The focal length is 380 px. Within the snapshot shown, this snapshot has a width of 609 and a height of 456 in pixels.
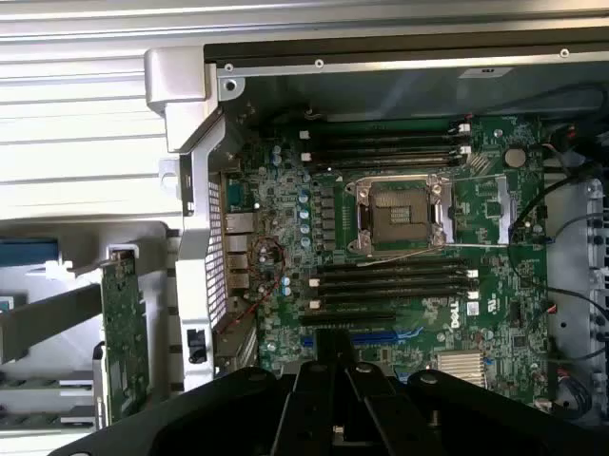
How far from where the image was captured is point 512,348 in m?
0.36

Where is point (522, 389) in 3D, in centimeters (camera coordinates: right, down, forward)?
(21.6, 15.6, 36.6)

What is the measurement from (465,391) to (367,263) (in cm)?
25.7

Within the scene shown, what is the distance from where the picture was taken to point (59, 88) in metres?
0.38

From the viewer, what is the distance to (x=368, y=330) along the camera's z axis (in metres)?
0.36

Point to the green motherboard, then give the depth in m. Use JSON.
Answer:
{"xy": [401, 237], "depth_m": 0.358}

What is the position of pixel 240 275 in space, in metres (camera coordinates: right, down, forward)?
(-0.058, 0.040, 0.345)

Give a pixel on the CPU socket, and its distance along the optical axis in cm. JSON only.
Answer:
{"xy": [399, 214], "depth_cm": 35.7}

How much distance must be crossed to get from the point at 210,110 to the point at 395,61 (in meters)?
0.11

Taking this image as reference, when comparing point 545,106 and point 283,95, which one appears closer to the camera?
point 283,95

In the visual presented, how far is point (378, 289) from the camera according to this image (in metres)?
0.36

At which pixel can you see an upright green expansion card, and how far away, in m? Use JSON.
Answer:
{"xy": [125, 333], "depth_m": 0.323}

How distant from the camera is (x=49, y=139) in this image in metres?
0.38

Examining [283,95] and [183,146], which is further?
[283,95]

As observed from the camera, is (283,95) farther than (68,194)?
No

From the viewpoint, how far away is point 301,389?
9.6cm

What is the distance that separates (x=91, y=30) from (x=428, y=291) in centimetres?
42.1

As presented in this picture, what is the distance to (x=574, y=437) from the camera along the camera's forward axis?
3.03 inches

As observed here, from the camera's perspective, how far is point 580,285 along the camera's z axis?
14.20 inches

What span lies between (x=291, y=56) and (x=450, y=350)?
30.4 centimetres
